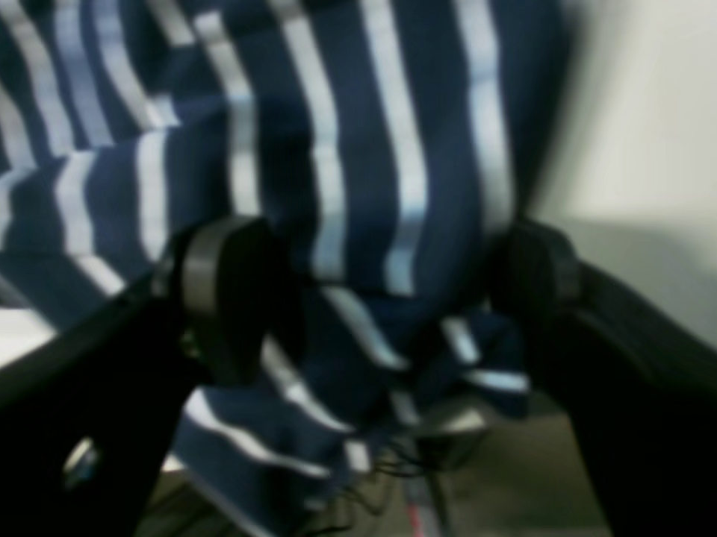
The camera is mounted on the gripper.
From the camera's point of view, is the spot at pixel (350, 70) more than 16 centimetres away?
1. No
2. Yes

1

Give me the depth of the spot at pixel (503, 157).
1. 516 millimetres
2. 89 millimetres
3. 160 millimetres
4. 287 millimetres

2

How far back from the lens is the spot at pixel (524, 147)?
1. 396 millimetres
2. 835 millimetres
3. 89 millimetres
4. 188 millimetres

3

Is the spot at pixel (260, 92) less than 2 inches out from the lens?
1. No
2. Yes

1

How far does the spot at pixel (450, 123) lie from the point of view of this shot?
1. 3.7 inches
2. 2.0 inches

1

